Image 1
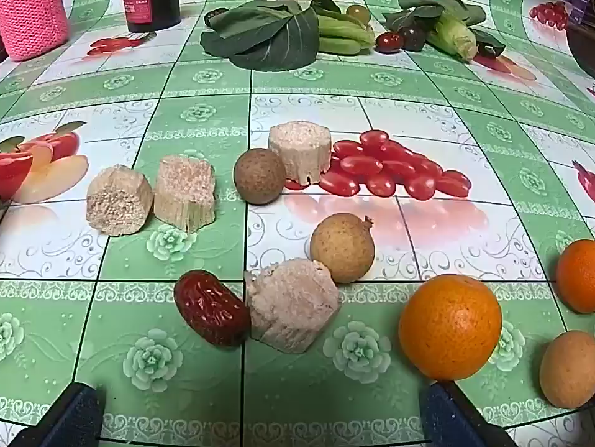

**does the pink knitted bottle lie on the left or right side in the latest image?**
left

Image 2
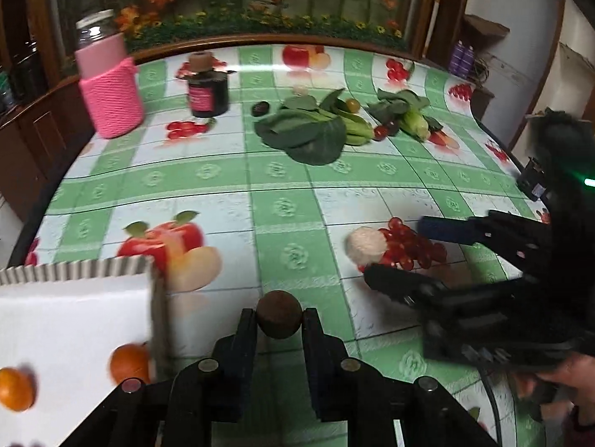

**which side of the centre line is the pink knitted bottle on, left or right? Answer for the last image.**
left

